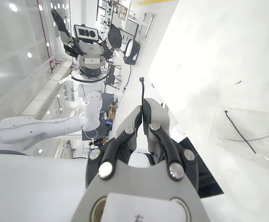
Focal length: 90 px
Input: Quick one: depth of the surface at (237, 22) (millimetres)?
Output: 241 mm
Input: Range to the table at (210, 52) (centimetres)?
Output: 29.5 cm
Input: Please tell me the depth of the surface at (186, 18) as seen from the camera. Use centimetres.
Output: 40.3 cm
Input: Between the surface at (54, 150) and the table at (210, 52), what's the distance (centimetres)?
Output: 736.3 cm
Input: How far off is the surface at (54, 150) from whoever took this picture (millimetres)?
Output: 5034 mm
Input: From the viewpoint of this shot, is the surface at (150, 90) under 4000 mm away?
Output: yes
